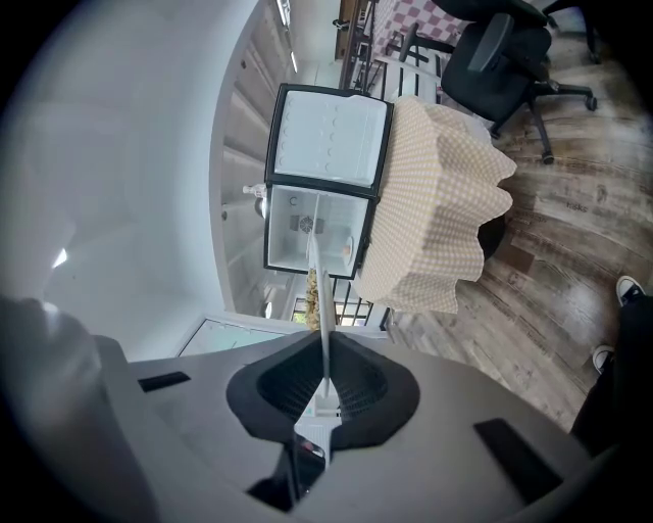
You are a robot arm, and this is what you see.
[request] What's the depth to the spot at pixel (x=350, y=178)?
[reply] approx. 545 millimeters
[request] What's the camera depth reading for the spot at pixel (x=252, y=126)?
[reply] approx. 3175 millimeters
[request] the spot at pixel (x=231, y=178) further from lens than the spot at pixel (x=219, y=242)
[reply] yes
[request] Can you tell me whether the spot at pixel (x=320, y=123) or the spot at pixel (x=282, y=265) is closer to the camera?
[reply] the spot at pixel (x=320, y=123)
